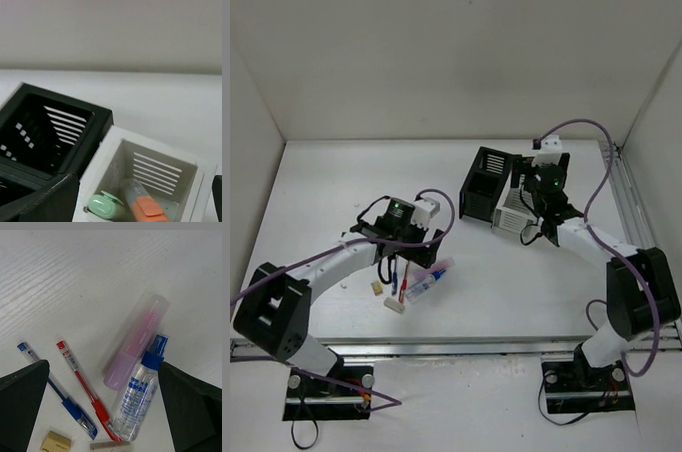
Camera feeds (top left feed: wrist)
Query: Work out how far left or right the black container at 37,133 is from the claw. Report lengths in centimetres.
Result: Left by 12.6 centimetres.
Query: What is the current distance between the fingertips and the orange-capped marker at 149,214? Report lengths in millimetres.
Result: 54 millimetres.
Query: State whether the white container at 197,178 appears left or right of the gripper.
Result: Right.
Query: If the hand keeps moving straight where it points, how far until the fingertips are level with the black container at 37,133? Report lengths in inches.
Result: 4.8 inches.
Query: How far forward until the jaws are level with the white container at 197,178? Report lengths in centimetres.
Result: 3.9 centimetres.
